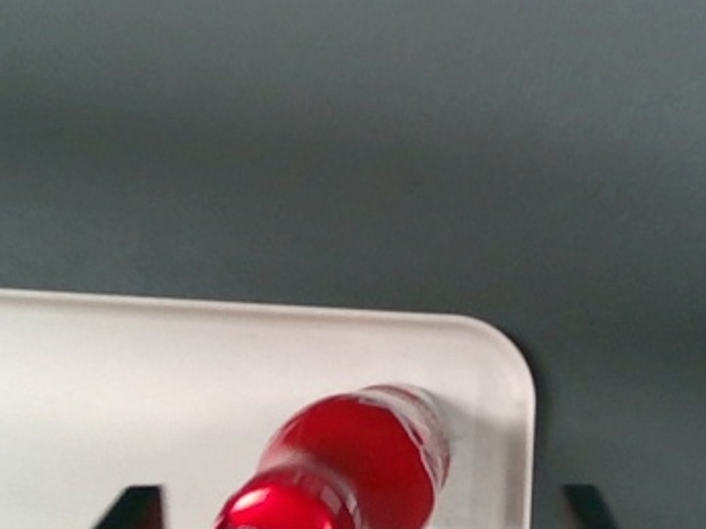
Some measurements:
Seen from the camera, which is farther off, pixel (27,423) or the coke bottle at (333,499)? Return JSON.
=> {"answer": "pixel (27,423)"}
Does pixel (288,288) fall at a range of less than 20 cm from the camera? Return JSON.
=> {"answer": false}
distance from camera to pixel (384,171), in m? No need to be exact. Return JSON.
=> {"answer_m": 0.35}
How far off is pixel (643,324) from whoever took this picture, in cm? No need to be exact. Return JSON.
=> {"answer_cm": 32}
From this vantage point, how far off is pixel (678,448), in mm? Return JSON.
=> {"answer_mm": 314}
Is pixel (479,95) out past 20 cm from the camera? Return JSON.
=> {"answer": true}
